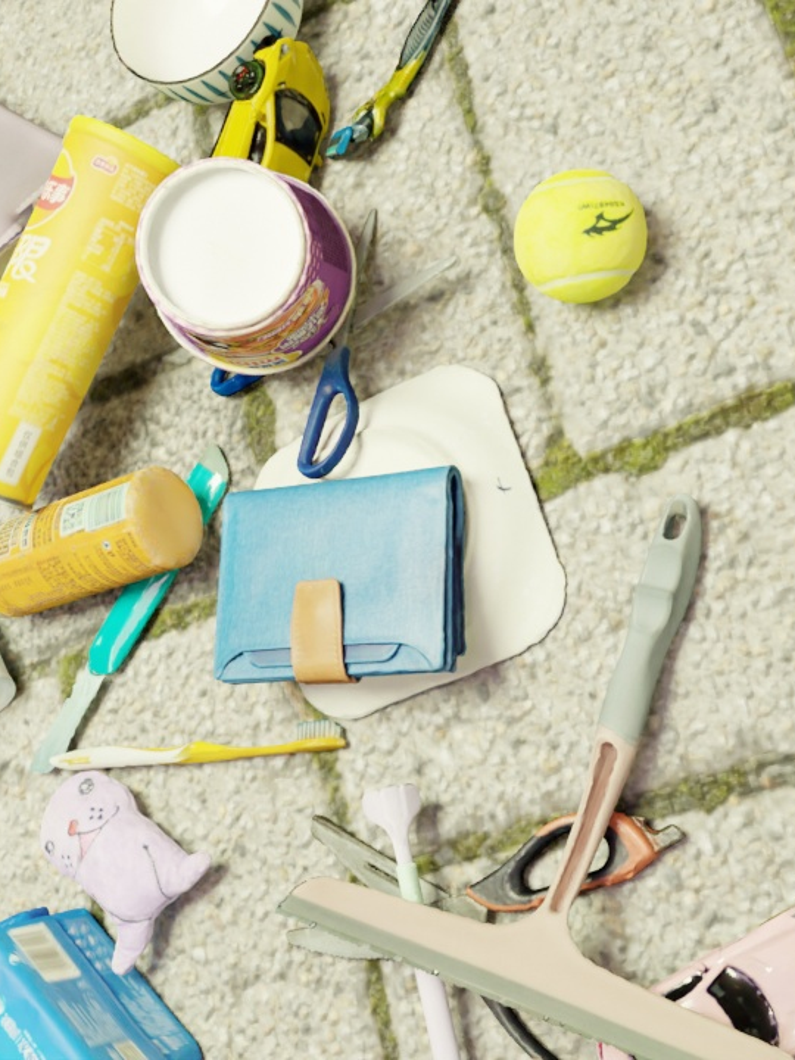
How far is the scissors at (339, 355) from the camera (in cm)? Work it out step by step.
Opposite edges: (376, 212), (212, 389)
True span parallel to the image plane ≈ 13.1 cm
Span in pixels = √((376 − 212)² + (389 − 212)²) = 241 px
Focal length ≈ 1350 px
Distance from the camera = focal length × true span / span in pixels = 1350 × 13.1 / 241 = 73.4 cm
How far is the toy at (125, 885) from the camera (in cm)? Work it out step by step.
Opposite edges: (58, 786), (187, 892)
True span parallel to the image plane ≈ 9.3 cm
Span in pixels = √((187 − 58)² + (892 − 786)²) = 167 px
Distance from the camera = focal length × true span / span in pixels = 1350 × 9.3 / 167 = 75.2 cm
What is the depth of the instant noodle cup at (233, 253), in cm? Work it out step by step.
Opposite edges: (136, 266), (355, 266)
True span parallel to the image plane ≈ 11.0 cm
Span in pixels = 355 − 136 = 219 px
Distance from the camera = focal length × true span / span in pixels = 1350 × 11.0 / 219 = 67.8 cm
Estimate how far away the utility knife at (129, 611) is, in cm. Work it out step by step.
Opposite edges: (223, 454), (39, 772)
True span parallel to the image plane ≈ 21.4 cm
Span in pixels = √((223 − 39)² + (772 − 454)²) = 367 px
Distance from the camera = focal length × true span / span in pixels = 1350 × 21.4 / 367 = 78.7 cm
